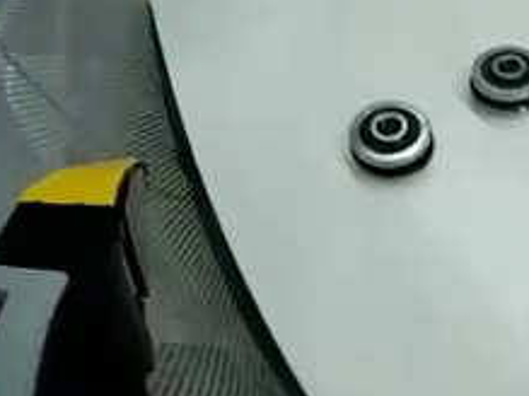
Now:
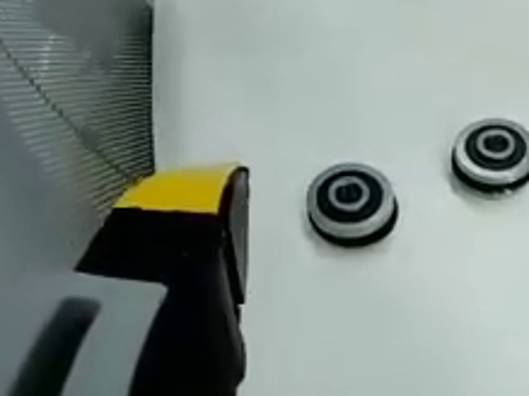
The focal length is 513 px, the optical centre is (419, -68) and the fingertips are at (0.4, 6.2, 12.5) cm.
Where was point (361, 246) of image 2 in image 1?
[402, 175]
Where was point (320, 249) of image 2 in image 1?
[364, 182]
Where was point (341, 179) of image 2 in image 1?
[381, 115]
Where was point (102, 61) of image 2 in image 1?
[113, 51]
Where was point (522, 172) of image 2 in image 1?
out of view
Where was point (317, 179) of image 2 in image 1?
[358, 117]
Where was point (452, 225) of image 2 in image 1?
[479, 145]
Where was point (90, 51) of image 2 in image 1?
[92, 46]
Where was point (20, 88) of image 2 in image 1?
[23, 87]
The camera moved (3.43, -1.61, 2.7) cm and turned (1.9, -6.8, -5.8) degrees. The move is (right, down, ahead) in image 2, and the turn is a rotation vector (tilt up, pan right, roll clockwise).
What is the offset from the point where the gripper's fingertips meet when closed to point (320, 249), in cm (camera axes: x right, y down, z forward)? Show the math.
Match in image 1: (364, 182)
Lens distortion: too large to triangulate
Depth by eye ≈ 20.5 cm
Right of the camera ≈ -4.7 cm
Down from the camera ≈ 15.0 cm
From the fingertips = (right, down, depth) − fingertips = (-4.7, 15.0, 20.5) − (0.4, 6.2, 12.5) = (-5.1, 8.8, 8.0) cm
Between the fingers? no
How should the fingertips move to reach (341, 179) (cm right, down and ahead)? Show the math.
Match in image 1: (381, 115)
Lens distortion: large, but it mostly cancels out here
Without the rotation = (381, 115) rotated by (-1.9, 6.8, 5.8) degrees = (422, 132)
Disparity in x = 422 − 341 = 81 px
Pixels from centre = 422 − 419 = 3 px
Depth = (focal length × move right − pixels from centre × move ahead) / disparity = (513 × 3.43 − 3 × 2.7) / 81 = (1759.59 − 8.1) / 81 = 1751.49 / 81 = 21.6 cm
Right of the camera ≈ -3.6 cm
Down from the camera ≈ 11.5 cm
From the fingertips = (right, down, depth) − fingertips = (-3.6, 11.5, 21.6) − (0.4, 6.2, 12.5) = (-4.0, 5.3, 9.1) cm
Between the fingers? no
